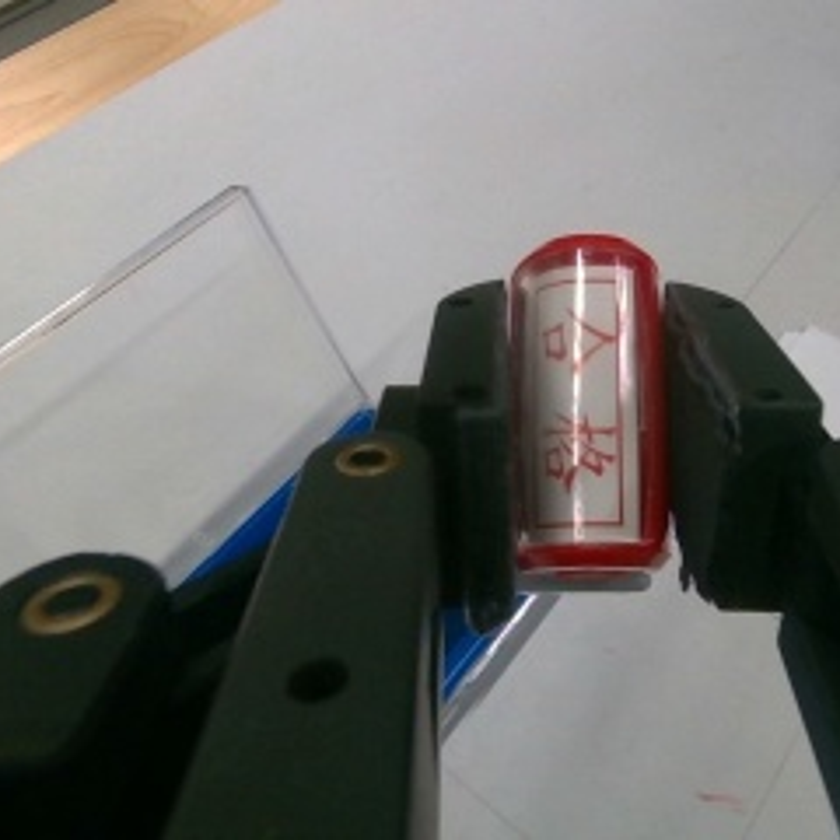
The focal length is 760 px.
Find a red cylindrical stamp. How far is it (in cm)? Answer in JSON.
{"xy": [586, 285], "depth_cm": 10.6}
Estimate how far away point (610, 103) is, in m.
0.370
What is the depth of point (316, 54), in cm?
38.2
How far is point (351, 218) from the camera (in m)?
0.321
